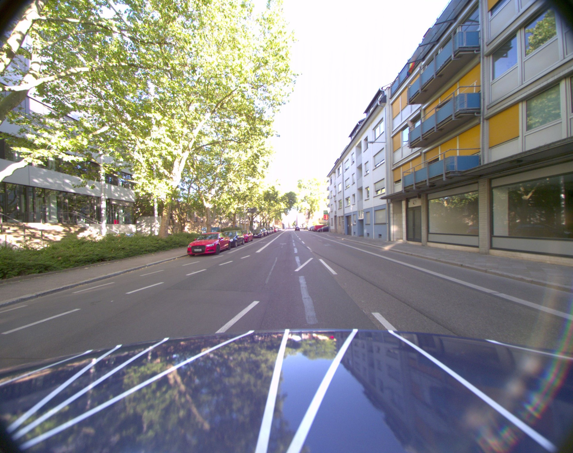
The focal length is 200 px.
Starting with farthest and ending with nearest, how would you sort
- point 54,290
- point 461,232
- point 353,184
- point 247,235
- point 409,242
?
point 353,184 > point 247,235 > point 409,242 > point 461,232 > point 54,290

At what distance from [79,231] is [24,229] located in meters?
2.86

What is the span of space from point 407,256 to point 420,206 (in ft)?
15.2

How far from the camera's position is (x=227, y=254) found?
13.3 metres

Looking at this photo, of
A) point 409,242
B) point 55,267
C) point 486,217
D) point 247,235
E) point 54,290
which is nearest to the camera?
point 54,290

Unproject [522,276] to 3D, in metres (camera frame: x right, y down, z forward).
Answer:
(7.04, 1.42, 6.03)

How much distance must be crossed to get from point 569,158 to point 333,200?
34.5 meters

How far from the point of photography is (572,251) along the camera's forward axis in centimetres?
629

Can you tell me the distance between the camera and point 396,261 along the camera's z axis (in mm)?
9400

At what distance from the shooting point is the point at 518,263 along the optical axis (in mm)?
7630

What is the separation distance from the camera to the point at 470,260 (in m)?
8.51

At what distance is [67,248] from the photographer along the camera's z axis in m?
8.97

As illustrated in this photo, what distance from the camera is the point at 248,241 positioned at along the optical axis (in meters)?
22.4

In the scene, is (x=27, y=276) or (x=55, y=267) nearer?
(x=27, y=276)

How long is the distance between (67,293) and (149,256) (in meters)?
6.61

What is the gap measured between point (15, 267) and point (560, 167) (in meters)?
17.7

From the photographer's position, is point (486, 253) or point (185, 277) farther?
point (486, 253)

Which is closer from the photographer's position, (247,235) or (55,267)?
(55,267)

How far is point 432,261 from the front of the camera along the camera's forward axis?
909 centimetres

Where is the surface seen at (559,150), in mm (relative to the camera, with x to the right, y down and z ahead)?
(7715, -2220, 5709)

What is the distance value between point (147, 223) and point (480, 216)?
145 ft

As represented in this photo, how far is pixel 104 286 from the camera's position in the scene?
6604mm

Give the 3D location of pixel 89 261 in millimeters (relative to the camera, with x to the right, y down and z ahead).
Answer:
(-8591, 1428, 8712)
